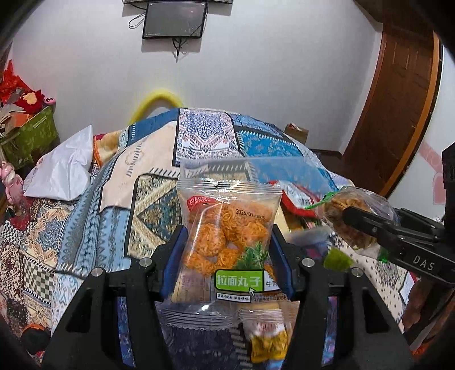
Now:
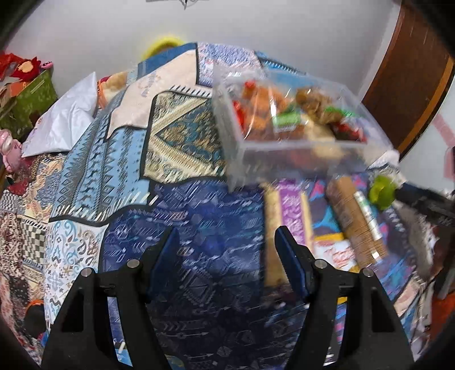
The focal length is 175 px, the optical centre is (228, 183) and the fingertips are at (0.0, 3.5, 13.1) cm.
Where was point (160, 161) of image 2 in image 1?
[140, 241]
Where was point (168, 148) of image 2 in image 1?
[146, 230]
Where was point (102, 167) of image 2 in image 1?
[96, 237]
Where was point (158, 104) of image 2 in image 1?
[139, 186]
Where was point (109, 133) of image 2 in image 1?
[101, 208]
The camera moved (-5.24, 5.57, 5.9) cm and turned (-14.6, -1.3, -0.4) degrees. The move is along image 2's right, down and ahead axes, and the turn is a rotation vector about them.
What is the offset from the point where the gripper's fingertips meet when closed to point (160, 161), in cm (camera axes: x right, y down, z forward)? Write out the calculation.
In image 1: (140, 241)
Lens distortion: too large to triangulate
Depth ≈ 21.1 cm
Right of the camera ≈ -8.6 cm
Down from the camera ≈ -2.8 cm
Offset = (right, down, depth) − fingertips = (-8.6, -2.8, 21.1) − (0.0, 3.5, 13.1) = (-8.6, -6.3, 8.0) cm
Between the fingers? no
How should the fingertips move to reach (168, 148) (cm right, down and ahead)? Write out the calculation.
In image 1: (146, 230)
Lens distortion: too large to triangulate
Depth ≈ 22.6 cm
Right of the camera ≈ -8.2 cm
Down from the camera ≈ -4.8 cm
Offset = (right, down, depth) − fingertips = (-8.2, -4.8, 22.6) − (0.0, 3.5, 13.1) = (-8.2, -8.3, 9.5) cm
Between the fingers? no
